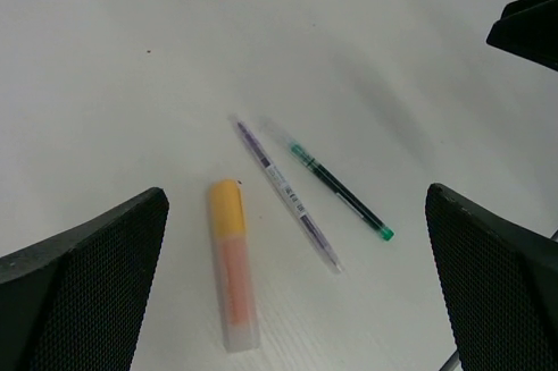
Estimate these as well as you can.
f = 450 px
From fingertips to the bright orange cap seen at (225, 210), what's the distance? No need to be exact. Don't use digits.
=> Eighteen centimetres
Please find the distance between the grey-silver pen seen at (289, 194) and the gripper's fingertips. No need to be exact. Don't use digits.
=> Twenty-one centimetres
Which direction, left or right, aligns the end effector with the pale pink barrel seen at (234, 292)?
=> Left
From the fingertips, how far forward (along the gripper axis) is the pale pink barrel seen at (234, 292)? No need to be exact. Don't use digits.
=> Three centimetres
